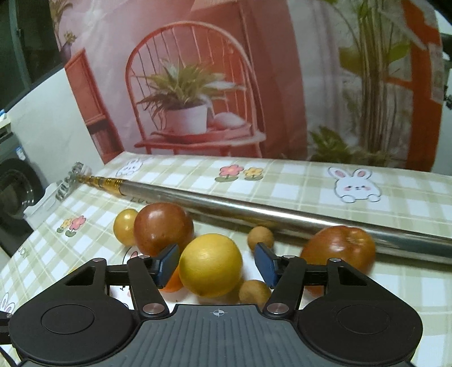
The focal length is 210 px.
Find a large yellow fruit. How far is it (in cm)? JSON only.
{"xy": [211, 263], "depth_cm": 16.4}
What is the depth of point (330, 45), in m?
0.322
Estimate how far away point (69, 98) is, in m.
0.956
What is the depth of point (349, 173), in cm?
28.4
